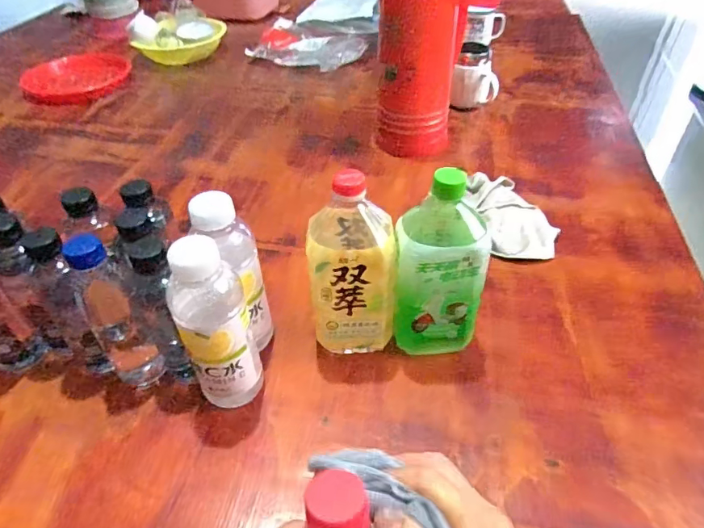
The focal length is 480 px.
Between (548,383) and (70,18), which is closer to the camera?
(548,383)

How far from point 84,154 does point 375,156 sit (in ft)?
1.886

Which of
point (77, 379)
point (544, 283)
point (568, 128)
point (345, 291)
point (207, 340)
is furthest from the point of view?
point (568, 128)

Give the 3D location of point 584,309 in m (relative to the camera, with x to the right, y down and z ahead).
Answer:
(0.282, 0.055, 0.581)

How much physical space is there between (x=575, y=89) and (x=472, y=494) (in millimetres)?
1050

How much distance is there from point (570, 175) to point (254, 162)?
0.552 meters

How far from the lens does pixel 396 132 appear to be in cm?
83.0

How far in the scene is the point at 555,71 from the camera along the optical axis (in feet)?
3.650

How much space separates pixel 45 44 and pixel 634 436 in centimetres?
184.7

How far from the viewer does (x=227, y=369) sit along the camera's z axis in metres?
0.458

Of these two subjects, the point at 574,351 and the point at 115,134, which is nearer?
the point at 574,351

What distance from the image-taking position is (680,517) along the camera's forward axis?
0.417 metres

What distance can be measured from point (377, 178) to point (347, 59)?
49.8 cm

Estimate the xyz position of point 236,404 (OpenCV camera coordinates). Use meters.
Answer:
(-0.121, 0.146, 0.500)

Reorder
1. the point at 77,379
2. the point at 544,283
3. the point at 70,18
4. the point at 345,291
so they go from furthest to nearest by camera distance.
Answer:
the point at 70,18, the point at 544,283, the point at 77,379, the point at 345,291

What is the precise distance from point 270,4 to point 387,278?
1.416 m

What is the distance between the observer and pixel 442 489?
0.810ft

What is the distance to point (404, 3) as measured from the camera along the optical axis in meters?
0.751

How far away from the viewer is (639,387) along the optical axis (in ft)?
1.651

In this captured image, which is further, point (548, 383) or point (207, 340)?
point (548, 383)

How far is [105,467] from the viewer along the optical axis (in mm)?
460

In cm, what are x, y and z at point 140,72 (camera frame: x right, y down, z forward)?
(-54.6, -49.4, 123.6)

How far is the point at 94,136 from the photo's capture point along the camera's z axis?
100.9 cm
